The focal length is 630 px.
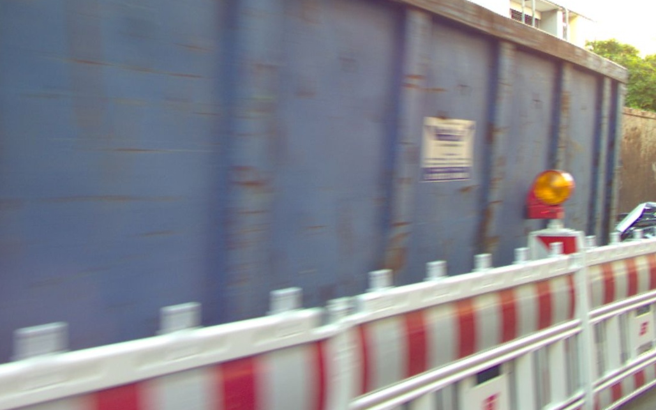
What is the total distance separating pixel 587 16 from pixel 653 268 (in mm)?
23909

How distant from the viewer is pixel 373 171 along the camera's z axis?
276 centimetres

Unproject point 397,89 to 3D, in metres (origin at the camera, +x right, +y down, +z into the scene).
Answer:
(0.30, -0.49, 2.82)

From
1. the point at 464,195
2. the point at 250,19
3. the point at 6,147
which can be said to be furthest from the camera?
the point at 464,195

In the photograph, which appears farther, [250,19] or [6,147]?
[250,19]

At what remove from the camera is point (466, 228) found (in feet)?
11.5

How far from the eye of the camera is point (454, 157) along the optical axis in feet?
10.8

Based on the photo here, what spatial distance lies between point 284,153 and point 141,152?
70cm

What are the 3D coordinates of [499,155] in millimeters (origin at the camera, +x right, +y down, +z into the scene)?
(922, -269, 3628)

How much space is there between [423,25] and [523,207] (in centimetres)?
165

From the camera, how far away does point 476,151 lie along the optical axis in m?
3.50

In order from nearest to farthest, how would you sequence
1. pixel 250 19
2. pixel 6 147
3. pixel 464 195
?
pixel 6 147
pixel 250 19
pixel 464 195

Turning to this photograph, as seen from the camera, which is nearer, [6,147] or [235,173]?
[6,147]

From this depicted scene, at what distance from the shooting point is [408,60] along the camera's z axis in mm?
2805

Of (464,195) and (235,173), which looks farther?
(464,195)

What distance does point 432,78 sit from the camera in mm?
3029

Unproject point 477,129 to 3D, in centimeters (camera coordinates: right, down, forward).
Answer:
(77, -39, 348)

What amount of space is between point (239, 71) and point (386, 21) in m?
0.99

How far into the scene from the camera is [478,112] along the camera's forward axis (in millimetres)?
3455

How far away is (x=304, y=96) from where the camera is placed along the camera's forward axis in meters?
2.27

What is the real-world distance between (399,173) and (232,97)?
1.16m

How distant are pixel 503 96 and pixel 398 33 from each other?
1079 millimetres

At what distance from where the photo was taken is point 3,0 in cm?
121
